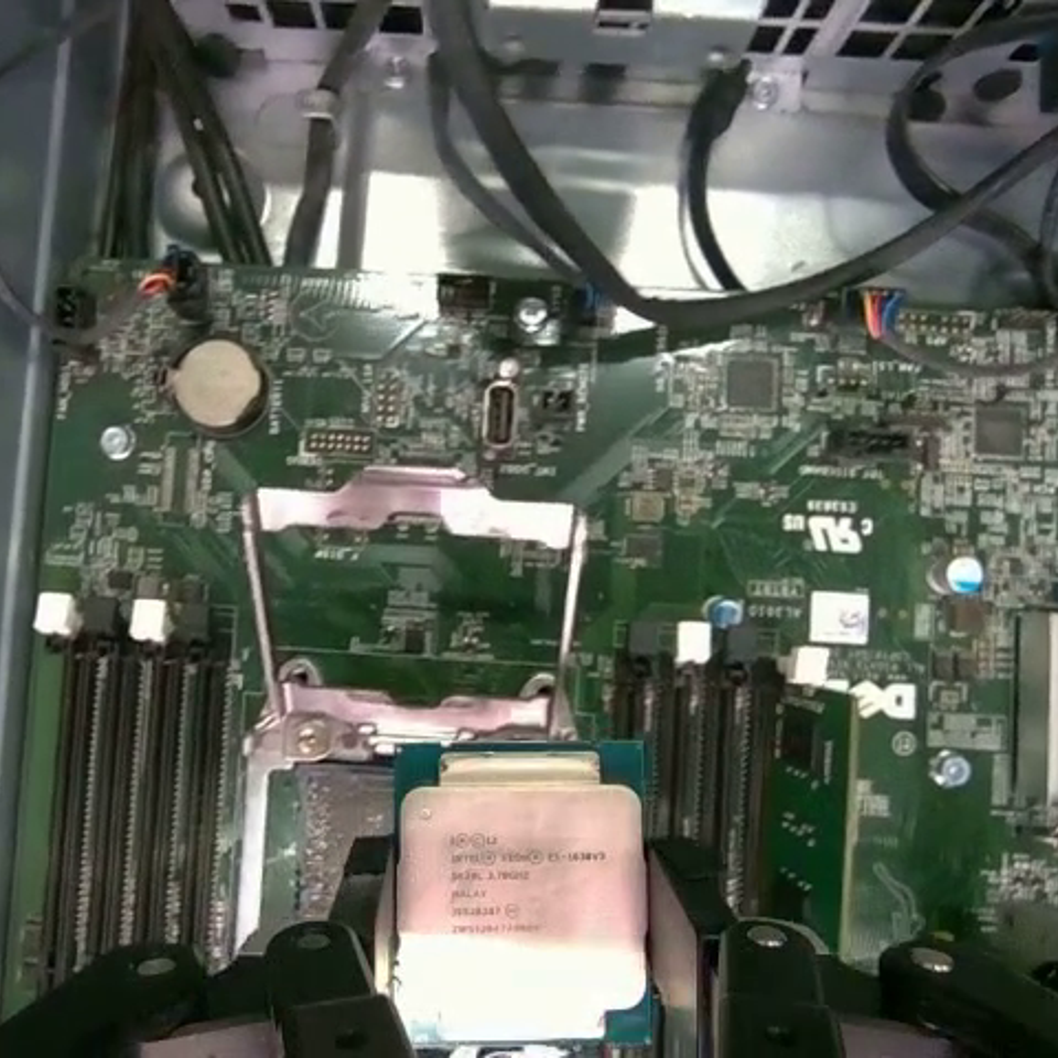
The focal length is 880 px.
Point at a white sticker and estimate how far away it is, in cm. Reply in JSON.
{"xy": [836, 611], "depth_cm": 19.9}
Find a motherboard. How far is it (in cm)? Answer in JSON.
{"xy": [366, 516], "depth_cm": 20.1}
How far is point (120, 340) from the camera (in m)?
0.206
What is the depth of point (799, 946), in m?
0.108
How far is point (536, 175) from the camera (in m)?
0.154
